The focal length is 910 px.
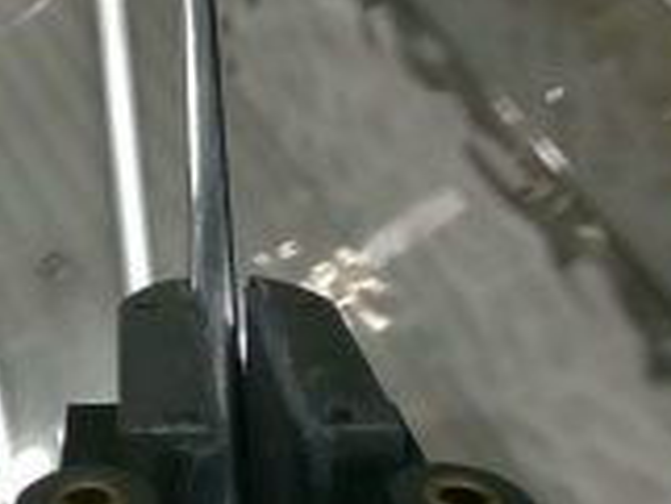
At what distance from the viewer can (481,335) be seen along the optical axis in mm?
232

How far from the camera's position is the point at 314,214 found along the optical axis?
0.25 m

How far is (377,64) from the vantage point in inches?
8.20

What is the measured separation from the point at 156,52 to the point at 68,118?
0.113 feet

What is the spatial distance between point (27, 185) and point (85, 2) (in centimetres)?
6.4

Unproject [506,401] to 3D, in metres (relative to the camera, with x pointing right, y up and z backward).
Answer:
(0.041, -0.038, -0.237)

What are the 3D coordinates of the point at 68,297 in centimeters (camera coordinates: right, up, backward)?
(-6.7, -1.1, -22.0)

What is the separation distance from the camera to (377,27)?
203mm

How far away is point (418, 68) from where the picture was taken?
0.653 feet

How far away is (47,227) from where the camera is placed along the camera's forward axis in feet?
0.74

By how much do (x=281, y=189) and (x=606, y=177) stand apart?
8.1 centimetres

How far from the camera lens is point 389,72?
20.7 centimetres

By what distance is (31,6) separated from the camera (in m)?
0.26

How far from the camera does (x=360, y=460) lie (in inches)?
3.00

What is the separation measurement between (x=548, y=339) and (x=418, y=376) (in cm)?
3.2

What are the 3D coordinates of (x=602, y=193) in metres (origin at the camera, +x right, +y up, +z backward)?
(0.065, 0.014, -0.248)
